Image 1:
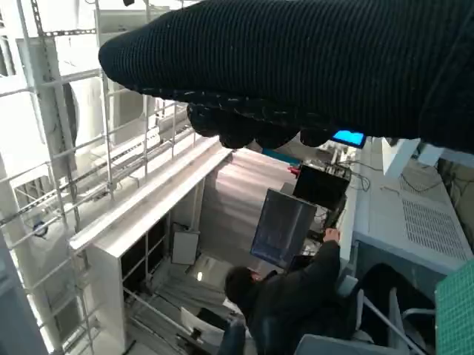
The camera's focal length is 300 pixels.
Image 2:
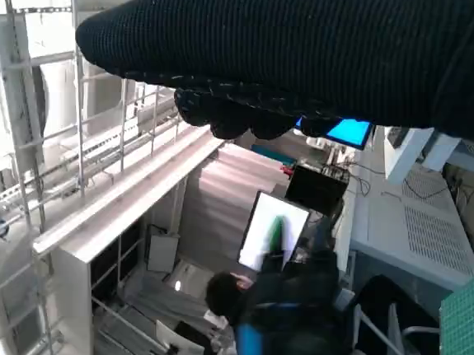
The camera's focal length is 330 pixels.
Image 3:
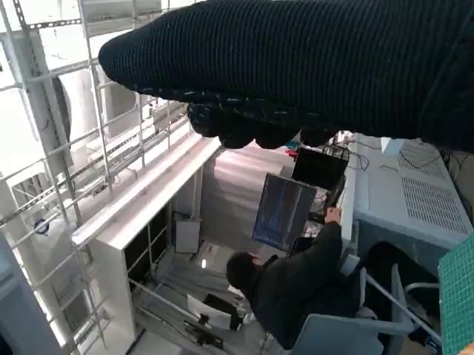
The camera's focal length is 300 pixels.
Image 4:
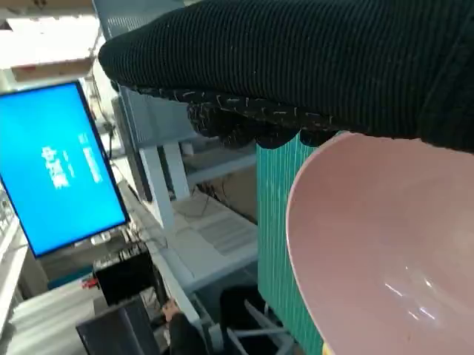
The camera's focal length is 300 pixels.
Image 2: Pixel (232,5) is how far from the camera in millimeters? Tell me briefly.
Close to 63mm.
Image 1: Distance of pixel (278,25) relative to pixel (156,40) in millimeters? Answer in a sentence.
That's roughly 31mm.
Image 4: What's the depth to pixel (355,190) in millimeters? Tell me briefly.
About 171mm.
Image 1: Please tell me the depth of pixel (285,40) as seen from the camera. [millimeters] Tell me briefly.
Roughly 60mm from the viewpoint.
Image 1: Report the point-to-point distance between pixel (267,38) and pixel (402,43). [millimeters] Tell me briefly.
Looks like 25mm.
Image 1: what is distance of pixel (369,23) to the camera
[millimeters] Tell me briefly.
54mm from the camera.
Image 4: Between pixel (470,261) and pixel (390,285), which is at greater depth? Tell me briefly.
Pixel (390,285), by depth.
